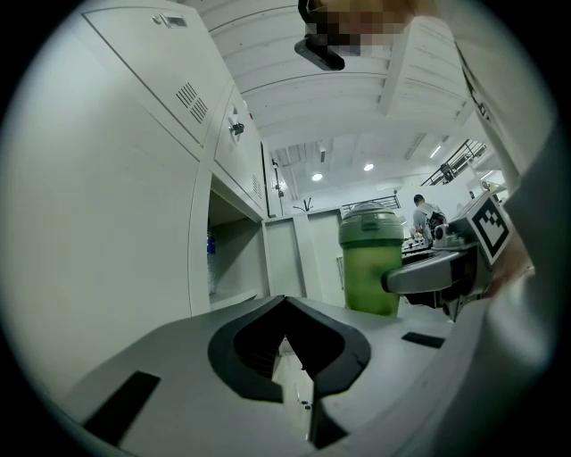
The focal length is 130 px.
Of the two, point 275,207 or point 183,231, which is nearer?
point 183,231

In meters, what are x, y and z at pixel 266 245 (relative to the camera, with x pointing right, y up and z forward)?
(-0.058, -0.047, 0.400)

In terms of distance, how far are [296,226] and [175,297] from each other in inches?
13.46

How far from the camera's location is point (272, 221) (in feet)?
1.377

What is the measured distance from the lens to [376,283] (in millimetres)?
127

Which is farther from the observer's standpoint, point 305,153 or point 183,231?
point 305,153

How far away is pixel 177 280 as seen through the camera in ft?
0.348

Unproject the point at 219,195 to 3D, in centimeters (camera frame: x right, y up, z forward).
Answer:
(-12.9, 6.6, 24.5)

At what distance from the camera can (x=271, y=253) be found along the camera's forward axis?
40.3 centimetres

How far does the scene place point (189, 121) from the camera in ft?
0.463

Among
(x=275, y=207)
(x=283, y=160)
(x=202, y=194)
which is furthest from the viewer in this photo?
(x=283, y=160)

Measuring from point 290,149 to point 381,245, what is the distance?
14.377 ft

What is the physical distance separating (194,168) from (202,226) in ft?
0.268

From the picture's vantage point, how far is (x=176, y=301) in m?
0.097

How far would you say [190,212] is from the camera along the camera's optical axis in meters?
0.141

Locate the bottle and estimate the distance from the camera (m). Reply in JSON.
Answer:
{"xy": [368, 258], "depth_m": 0.135}

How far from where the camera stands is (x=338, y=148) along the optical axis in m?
3.785

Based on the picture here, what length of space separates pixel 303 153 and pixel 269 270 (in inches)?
174.05

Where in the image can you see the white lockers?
(135,178)
